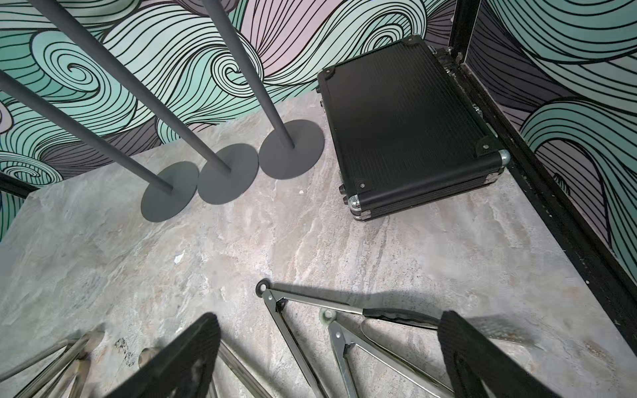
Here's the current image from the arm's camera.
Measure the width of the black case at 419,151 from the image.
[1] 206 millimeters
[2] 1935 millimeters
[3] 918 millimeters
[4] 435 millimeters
1
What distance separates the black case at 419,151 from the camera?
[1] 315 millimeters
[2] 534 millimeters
1
